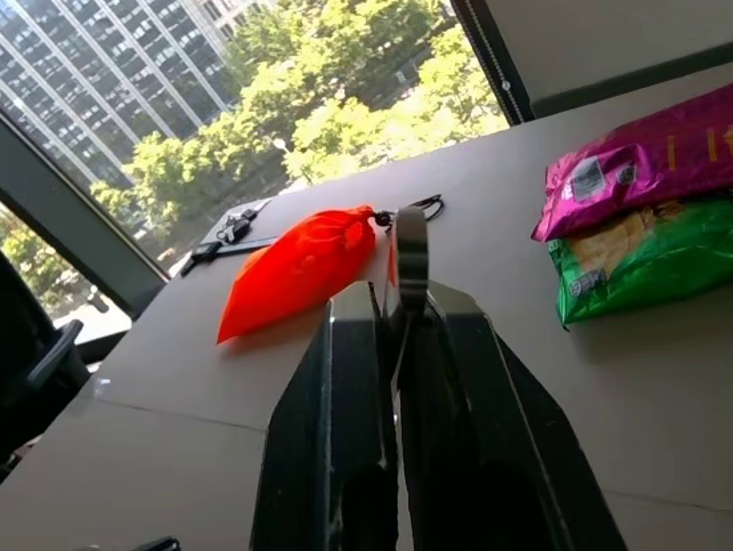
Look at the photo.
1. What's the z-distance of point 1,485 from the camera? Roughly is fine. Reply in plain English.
From where the picture was taken, point 1,485 is about 642 mm away.
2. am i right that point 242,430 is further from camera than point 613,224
yes
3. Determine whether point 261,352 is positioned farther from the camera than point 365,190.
no
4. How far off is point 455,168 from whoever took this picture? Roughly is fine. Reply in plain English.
Point 455,168 has a depth from the camera of 591 mm.
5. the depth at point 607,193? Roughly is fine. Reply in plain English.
Point 607,193 appears at a camera distance of 354 mm.
